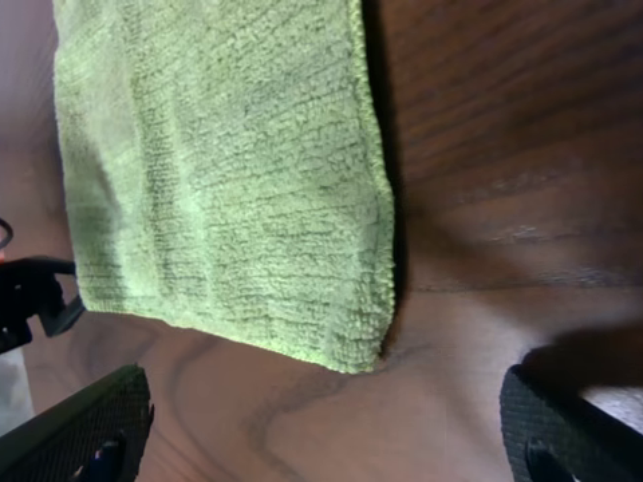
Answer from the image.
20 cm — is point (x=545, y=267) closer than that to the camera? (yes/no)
Yes
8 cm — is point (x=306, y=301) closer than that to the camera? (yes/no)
No
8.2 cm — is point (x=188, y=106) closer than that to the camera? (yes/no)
No
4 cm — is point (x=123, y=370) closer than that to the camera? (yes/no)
No
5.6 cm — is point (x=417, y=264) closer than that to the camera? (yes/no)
No
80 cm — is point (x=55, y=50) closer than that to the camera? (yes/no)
Yes
